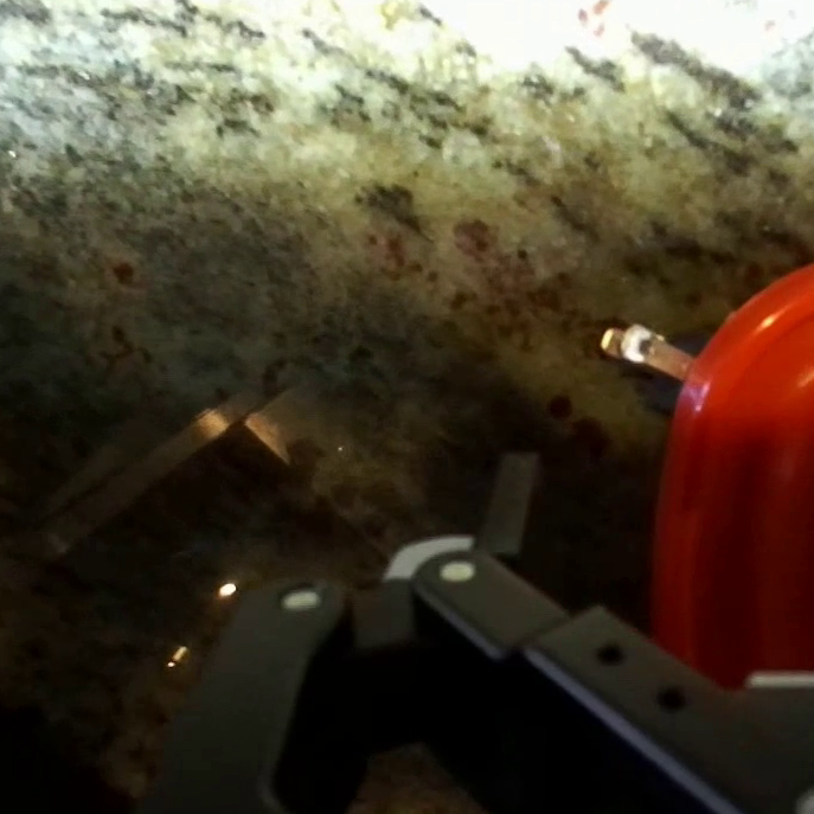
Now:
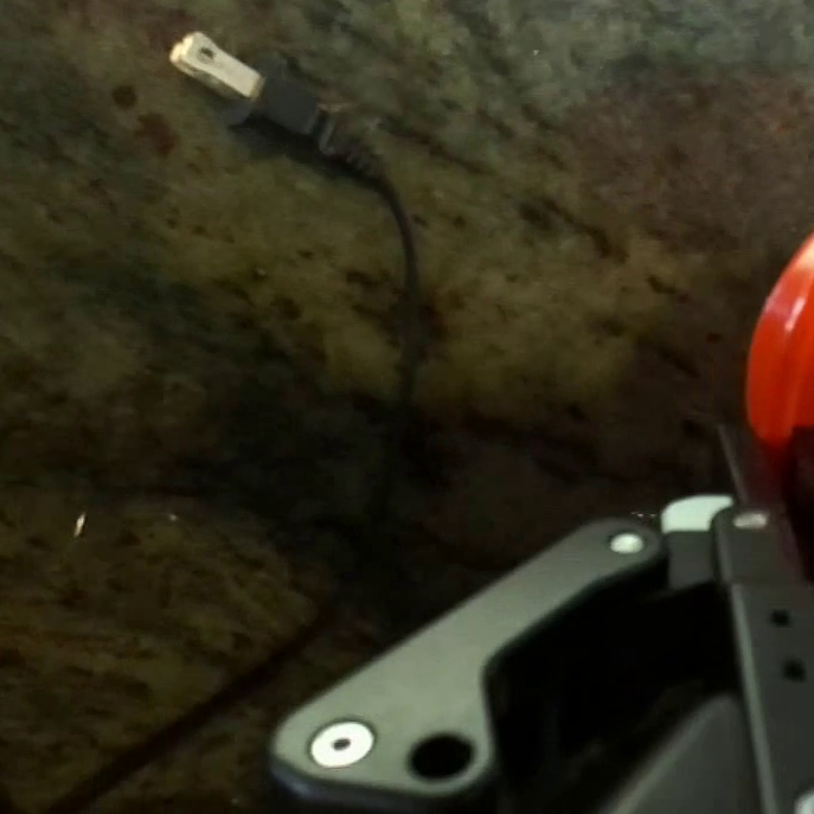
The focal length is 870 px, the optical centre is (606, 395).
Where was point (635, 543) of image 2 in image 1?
on the gripper
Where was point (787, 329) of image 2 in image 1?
moved
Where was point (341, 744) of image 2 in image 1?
on the gripper
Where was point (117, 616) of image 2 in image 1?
out of view
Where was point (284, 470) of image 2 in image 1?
hidden
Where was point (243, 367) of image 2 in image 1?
hidden
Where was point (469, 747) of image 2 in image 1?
on the gripper
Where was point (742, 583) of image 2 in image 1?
on the gripper
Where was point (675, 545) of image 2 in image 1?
on the gripper
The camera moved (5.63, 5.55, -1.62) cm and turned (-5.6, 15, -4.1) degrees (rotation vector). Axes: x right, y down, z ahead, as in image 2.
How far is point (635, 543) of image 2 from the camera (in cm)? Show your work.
Same point in image 1: it moves with the camera, so can't triangulate
Depth ≈ 12.0 cm
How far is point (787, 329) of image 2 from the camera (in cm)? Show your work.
Same point in image 1: it moved, so can't triangulate
Depth ≈ 15.4 cm
